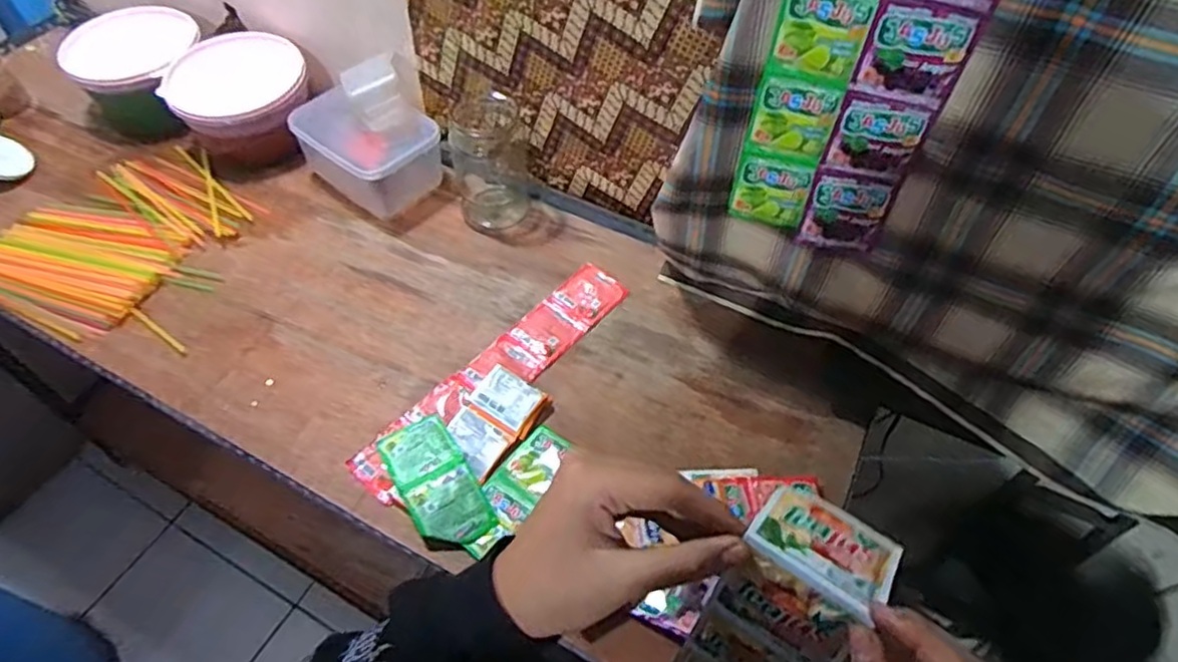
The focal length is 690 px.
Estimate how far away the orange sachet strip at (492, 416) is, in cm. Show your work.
Endpoints: (545, 392), (471, 469)
Real size ~ 11.7 cm
Size in pixels = sqrt((545 - 471)**2 + (469 - 392)**2) = 107 px
Depth = focal length * real size / size in pixels = 690 * 11.7 / 107 = 75.4 cm
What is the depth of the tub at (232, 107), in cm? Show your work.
Endpoints: (156, 94), (309, 94)
Real size ~ 22.5 cm
Size in pixels = 309 - 156 = 153 px
Depth = focal length * real size / size in pixels = 690 * 22.5 / 153 = 101.5 cm
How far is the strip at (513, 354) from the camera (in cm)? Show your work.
Endpoints: (365, 487), (608, 274)
Real size ~ 37.8 cm
Size in pixels = sqrt((608 - 365)**2 + (487 - 274)**2) = 323 px
Depth = focal length * real size / size in pixels = 690 * 37.8 / 323 = 80.7 cm
